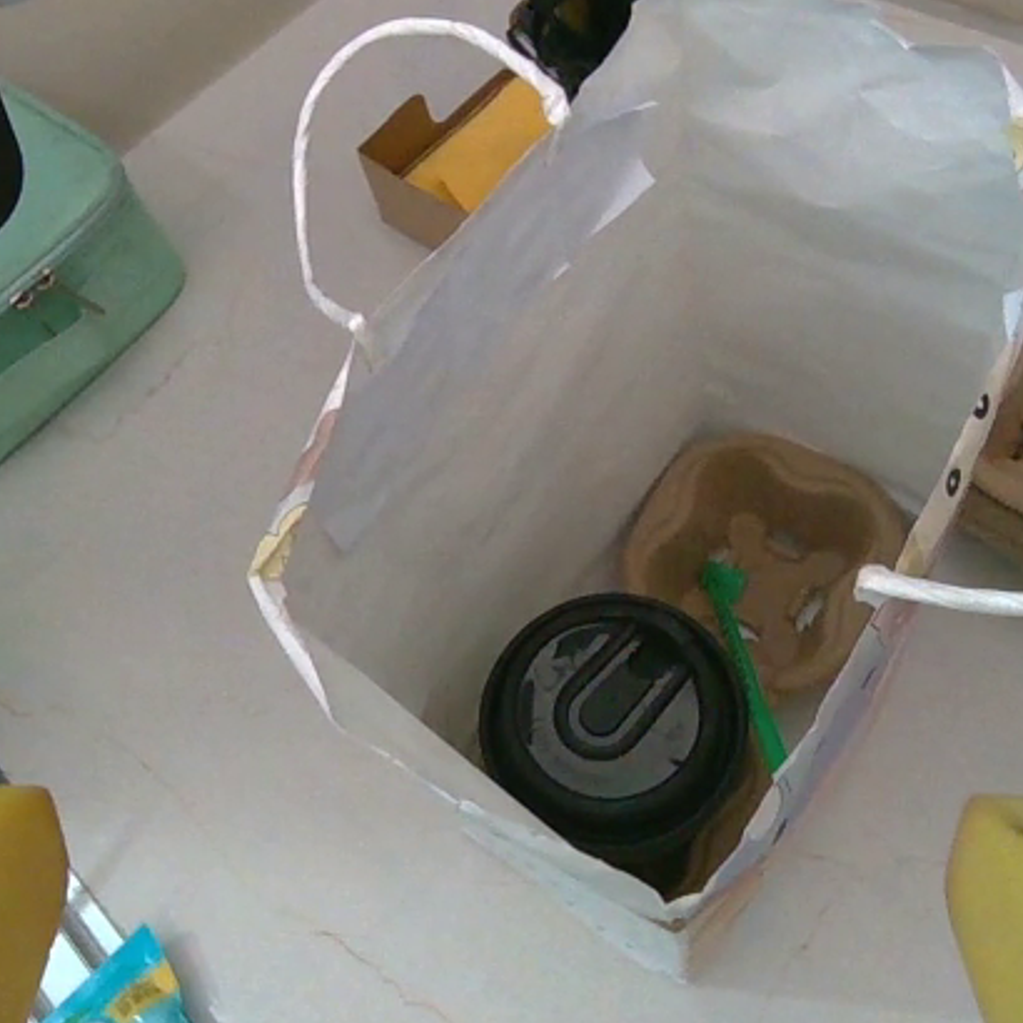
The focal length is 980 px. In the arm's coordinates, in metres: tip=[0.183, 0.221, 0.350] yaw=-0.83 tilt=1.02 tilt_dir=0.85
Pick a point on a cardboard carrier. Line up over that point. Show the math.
Cardboard carrier: pixel (774, 540)
Spot straight below the gripper: (654, 1016)
Gap right in the image ≈ 0.071 m
Gap up in the image ≈ 0.196 m
Image right, in the arm's axes = (cos(yaw), sin(yaw)) = (cos(-0.83), sin(-0.83)) = (0.675, -0.738)
Image up, in the arm's axes = (-sin(yaw), cos(yaw)) = (0.738, 0.675)
Move = gap right × image right + gap up × image up = 0.071 × (0.675, -0.738) + 0.196 × (0.738, 0.675) = (0.193, 0.080) m
Target = tip + move = (0.183, 0.221) + (0.193, 0.080) = (0.376, 0.301) m
Distance to move = √(0.193² + 0.080²) = 0.209 m
Lined up before the move (within 0.02 m)? 0.209 ≥ 0.02, so no
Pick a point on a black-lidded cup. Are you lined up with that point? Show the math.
Black-lidded cup: pixel (617, 717)
Spot straight below the gripper: (654, 1016)
Gap right in the image ≈ -0.001 m
Gap up in the image ≈ 0.079 m
Image right, in the arm's axes = (cos(yaw), sin(yaw)) = (cos(-0.83), sin(-0.83)) = (0.675, -0.738)
Image up, in the arm's axes = (-sin(yaw), cos(yaw)) = (0.738, 0.675)
Move = gap right × image right + gap up × image up = -0.001 × (0.675, -0.738) + 0.079 × (0.738, 0.675) = (0.058, 0.054) m
Target = tip + move = (0.183, 0.221) + (0.058, 0.054) = (0.241, 0.275) m
Distance to move = √(0.058² + 0.054²) = 0.079 m
Lined up (within 0.02 m)? 0.079 ≥ 0.02, so no
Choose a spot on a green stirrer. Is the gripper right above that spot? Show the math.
Green stirrer: pixel (762, 709)
Spot straight below the gripper: (654, 1016)
Gap right in the image ≈ 0.047 m
Gap up in the image ≈ 0.088 m
Image right, in the arm's axes = (cos(yaw), sin(yaw)) = (cos(-0.83), sin(-0.83)) = (0.675, -0.738)
Image up, in the arm's axes = (-sin(yaw), cos(yaw)) = (0.738, 0.675)
Move = gap right × image right + gap up × image up = 0.047 × (0.675, -0.738) + 0.088 × (0.738, 0.675) = (0.097, 0.025) m
Target = tip + move = (0.183, 0.221) + (0.097, 0.025) = (0.280, 0.246) m
Distance to move = √(0.097² + 0.025²) = 0.100 m
Lined up (within 0.02 m)? 0.100 ≥ 0.02, so no
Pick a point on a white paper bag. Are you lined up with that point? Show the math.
White paper bag: pixel (452, 425)
Spot straight below the gripper: (654, 1016)
Gap right in the image ≈ -0.038 m
Gap up in the image ≈ 0.141 m
Image right, in the arm's axes = (cos(yaw), sin(yaw)) = (cos(-0.83), sin(-0.83)) = (0.675, -0.738)
Image up, in the arm's axes = (-sin(yaw), cos(yaw)) = (0.738, 0.675)
Move = gap right × image right + gap up × image up = -0.038 × (0.675, -0.738) + 0.141 × (0.738, 0.675) = (0.078, 0.123) m
Target = tip + move = (0.183, 0.221) + (0.078, 0.123) = (0.261, 0.344) m
Distance to move = √(0.078² + 0.123²) = 0.146 m
Lined up (within 0.02 m)? 0.146 ≥ 0.02, so no
